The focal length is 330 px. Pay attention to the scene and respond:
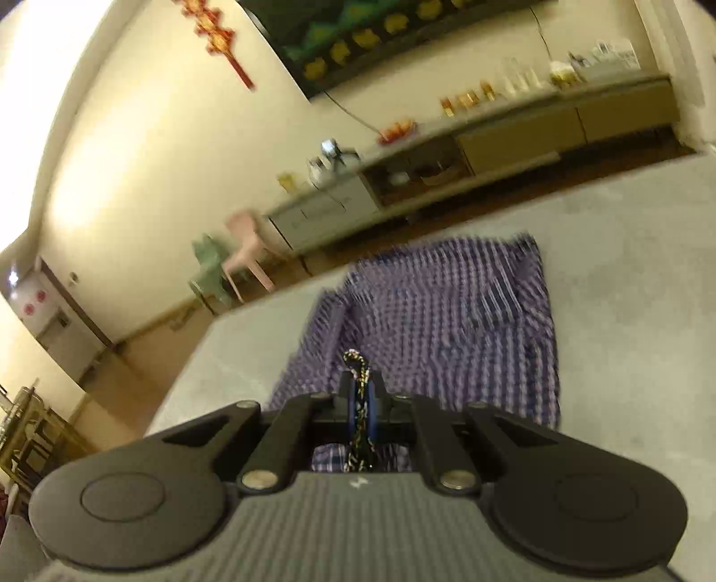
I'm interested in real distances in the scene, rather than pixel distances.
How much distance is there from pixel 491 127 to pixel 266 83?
4.337 ft

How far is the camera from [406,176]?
1692mm

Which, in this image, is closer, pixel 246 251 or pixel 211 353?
pixel 211 353

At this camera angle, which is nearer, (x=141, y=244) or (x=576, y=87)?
(x=576, y=87)

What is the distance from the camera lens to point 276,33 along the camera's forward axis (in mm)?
1311

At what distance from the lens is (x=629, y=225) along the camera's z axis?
0.32 meters

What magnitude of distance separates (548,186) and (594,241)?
1.30 meters

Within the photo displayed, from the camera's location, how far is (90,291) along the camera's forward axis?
3.45m

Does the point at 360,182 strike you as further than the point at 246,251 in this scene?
No

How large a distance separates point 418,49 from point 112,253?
344.0 cm

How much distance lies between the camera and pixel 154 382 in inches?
89.19

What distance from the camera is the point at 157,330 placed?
10.910 feet

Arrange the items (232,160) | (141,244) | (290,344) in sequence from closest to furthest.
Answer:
(290,344)
(232,160)
(141,244)

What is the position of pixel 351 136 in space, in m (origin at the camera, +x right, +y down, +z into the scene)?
(-0.062, -1.019, 1.783)

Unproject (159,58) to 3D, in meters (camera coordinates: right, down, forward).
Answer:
(-1.403, -1.743, 1.493)

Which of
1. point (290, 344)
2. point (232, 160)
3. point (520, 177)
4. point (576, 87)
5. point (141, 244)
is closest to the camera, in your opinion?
point (290, 344)

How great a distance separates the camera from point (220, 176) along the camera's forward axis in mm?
2101

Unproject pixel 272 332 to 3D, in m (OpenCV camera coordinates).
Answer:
(-0.167, 0.043, 0.608)

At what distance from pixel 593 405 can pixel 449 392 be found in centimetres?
13.7

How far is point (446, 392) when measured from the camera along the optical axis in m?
0.30

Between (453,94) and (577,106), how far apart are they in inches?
27.25

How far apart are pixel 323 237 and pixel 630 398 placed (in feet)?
5.95

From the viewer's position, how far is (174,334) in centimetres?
281.3
